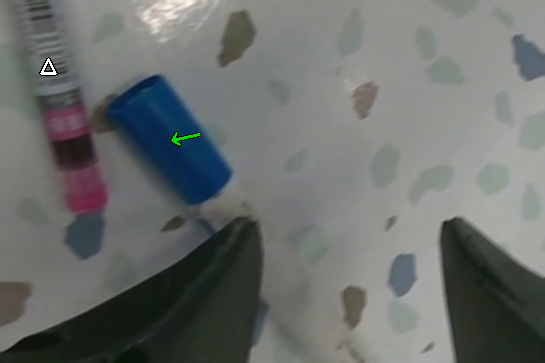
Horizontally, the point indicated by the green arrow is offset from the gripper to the left.
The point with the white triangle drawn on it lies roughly 8 centimetres from the fingertips.
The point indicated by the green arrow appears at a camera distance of 14 centimetres.
